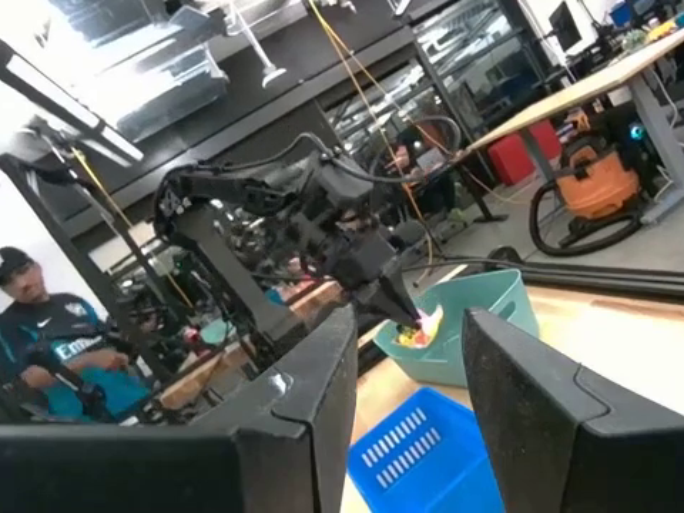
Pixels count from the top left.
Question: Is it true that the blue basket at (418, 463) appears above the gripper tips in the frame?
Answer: no

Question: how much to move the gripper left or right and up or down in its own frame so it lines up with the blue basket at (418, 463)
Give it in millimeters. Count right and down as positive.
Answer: (30, 300)

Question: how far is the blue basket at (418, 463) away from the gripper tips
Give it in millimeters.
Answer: 397

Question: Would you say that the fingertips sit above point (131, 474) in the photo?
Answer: yes

